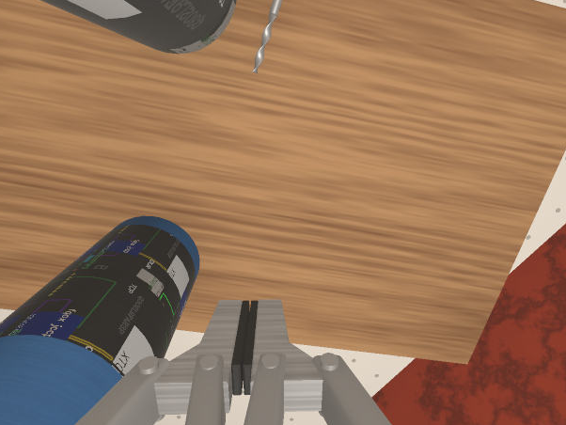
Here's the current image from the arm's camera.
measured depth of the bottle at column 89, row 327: 4.4 inches
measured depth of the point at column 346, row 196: 8.1 inches
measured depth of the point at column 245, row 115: 7.4 inches
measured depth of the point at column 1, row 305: 8.7 inches
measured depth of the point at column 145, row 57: 6.9 inches
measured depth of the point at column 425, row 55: 7.1 inches
